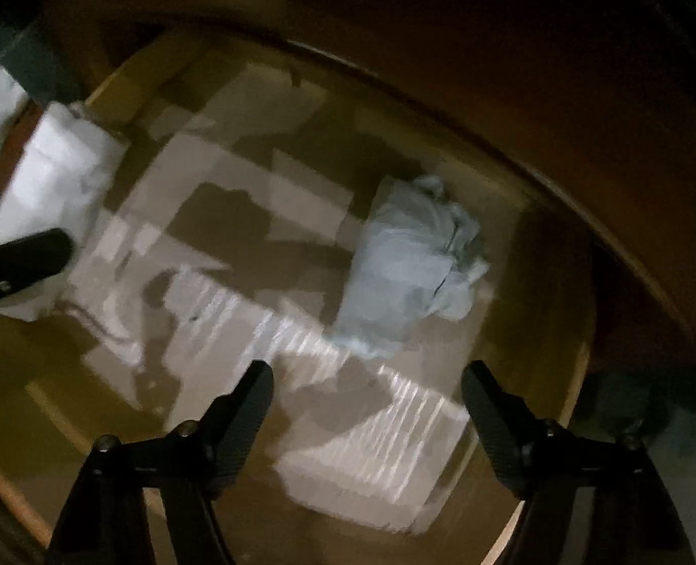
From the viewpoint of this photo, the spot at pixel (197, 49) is 0.197 meters away.
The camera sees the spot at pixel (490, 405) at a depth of 0.083 meters.
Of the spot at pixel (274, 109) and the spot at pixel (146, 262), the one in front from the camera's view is the spot at pixel (146, 262).
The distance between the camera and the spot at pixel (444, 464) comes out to 0.176 meters.
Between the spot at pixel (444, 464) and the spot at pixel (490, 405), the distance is 0.127 meters.
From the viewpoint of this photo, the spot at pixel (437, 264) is 0.157 meters away.
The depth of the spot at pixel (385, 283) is 0.152 meters.
